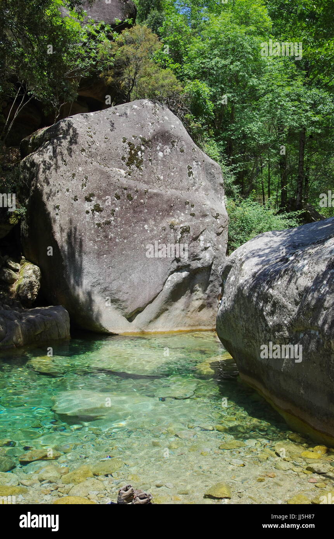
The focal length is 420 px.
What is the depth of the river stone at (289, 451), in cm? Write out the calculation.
Edge pixels: (274, 447), (304, 450)
Actual size ~ 29.4 cm
Apparent size = sqrt((304 - 274)**2 + (450 - 447)**2) = 30 px
Depth = focal length * actual size / apparent size = 420 * 29.4 / 30 = 411.6 cm
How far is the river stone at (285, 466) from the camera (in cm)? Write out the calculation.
Edge pixels: (275, 463), (292, 468)
Actual size ~ 16.3 cm
Apparent size = sqrt((292 - 275)**2 + (468 - 463)**2) = 18 px
Depth = focal length * actual size / apparent size = 420 * 16.3 / 18 = 380.3 cm
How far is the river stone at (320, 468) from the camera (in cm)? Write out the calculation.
Edge pixels: (306, 468), (332, 469)
Actual size ~ 23.7 cm
Apparent size = sqrt((332 - 306)**2 + (469 - 468)**2) = 26 px
Depth = focal length * actual size / apparent size = 420 * 23.7 / 26 = 382.8 cm
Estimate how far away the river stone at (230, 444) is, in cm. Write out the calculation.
Edge pixels: (218, 447), (245, 443)
Actual size ~ 27.1 cm
Apparent size = sqrt((245 - 218)**2 + (447 - 443)**2) = 27 px
Depth = focal length * actual size / apparent size = 420 * 27.1 / 27 = 421.6 cm
